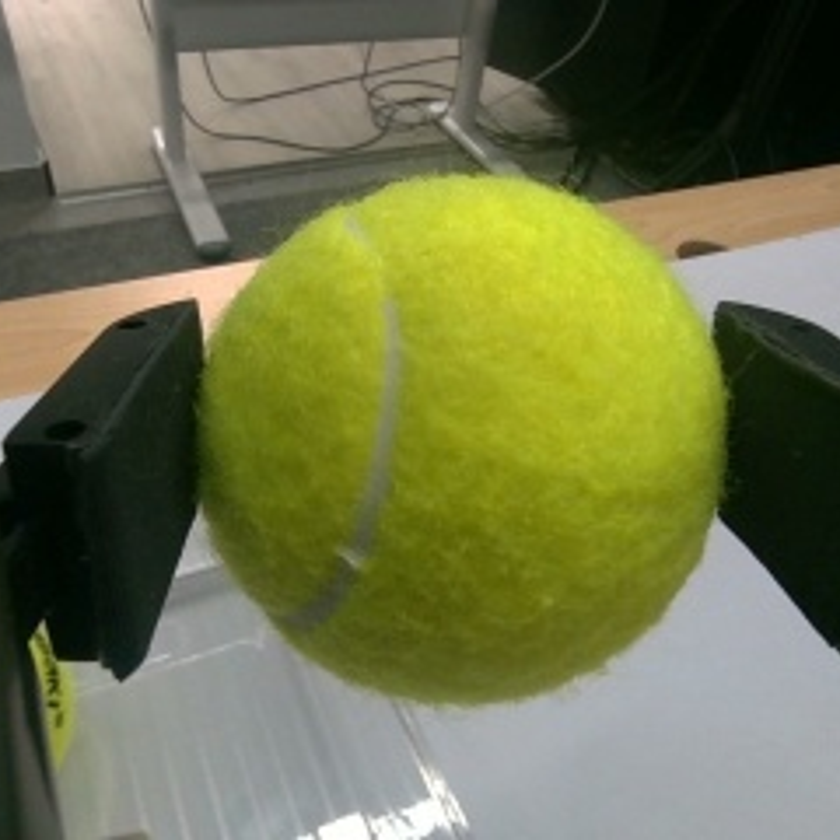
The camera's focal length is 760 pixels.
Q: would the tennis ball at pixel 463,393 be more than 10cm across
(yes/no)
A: No.
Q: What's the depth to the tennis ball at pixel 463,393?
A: 8.0cm or so.
